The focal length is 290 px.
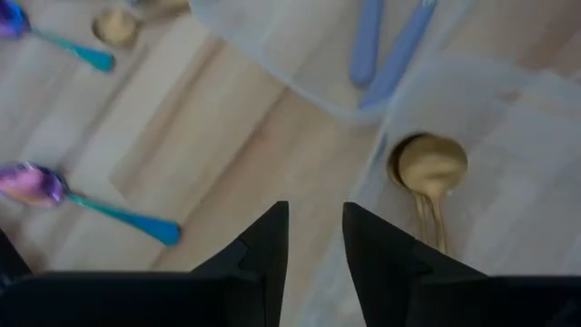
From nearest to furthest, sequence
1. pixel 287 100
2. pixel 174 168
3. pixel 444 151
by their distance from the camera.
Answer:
pixel 444 151 < pixel 287 100 < pixel 174 168

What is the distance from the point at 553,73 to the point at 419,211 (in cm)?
12.4

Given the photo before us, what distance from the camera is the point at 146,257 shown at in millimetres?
260

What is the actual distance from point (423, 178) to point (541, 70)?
0.11 metres

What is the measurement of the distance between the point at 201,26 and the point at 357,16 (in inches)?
5.43

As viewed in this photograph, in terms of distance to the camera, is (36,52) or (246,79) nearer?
(246,79)

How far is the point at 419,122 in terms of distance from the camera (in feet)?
0.68

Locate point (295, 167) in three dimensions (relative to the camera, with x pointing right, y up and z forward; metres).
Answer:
(0.002, -0.001, 0.230)

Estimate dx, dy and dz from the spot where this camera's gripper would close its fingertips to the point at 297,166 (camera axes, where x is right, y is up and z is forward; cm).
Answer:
(-0.6, 1.9, 12.0)

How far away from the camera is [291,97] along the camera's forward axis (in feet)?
0.77

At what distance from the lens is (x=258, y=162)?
9.37 inches

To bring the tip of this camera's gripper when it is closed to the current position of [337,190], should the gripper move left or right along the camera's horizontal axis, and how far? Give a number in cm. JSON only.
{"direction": "right", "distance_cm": 2.3}

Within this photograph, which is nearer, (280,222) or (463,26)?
(280,222)

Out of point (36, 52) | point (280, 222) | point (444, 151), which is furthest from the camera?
point (36, 52)

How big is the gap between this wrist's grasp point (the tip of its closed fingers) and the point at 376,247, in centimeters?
3.8

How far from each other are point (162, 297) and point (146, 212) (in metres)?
0.26

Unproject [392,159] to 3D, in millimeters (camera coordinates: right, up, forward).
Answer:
(69, 5, 204)

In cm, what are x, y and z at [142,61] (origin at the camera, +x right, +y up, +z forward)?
(-14.2, 10.0, 27.7)

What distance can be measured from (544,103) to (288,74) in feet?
0.58

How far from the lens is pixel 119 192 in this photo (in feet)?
0.89

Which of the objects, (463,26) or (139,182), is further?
(139,182)

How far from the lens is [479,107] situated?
199 millimetres

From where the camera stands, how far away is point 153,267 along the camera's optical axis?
257mm

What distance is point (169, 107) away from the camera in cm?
26.5

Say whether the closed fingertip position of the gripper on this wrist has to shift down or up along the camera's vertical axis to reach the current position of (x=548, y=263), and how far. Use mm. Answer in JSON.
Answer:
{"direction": "down", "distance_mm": 42}

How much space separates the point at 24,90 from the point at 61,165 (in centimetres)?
10.2

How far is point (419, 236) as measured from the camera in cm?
20.1
